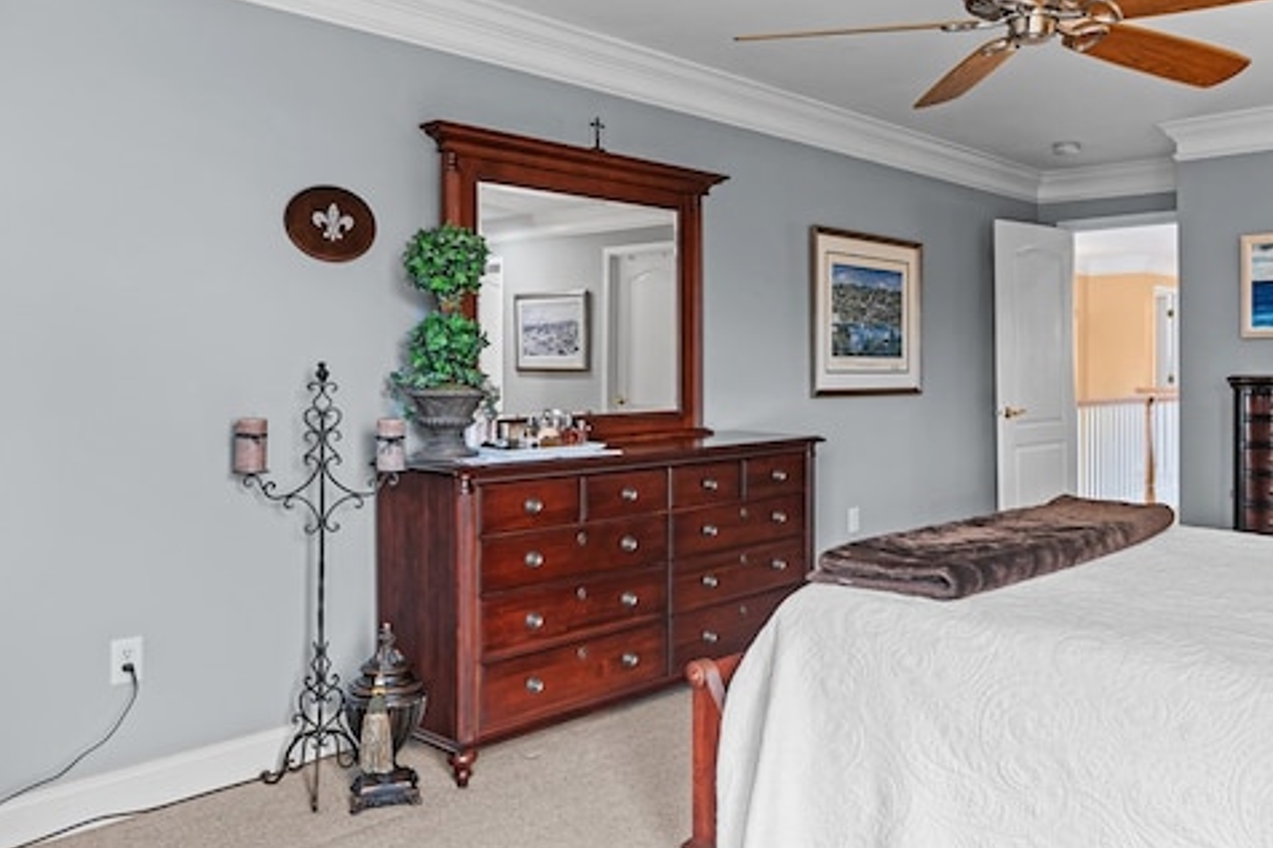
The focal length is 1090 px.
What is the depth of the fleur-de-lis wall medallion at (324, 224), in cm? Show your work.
Edges: (282, 222), (377, 222)
Physical size ~ 28.6 cm
Size in pixels = 377 - 282 = 95 px
Distance from the camera = focal length * physical size / size in pixels = 1090 * 28.6 / 95 = 328.1 cm
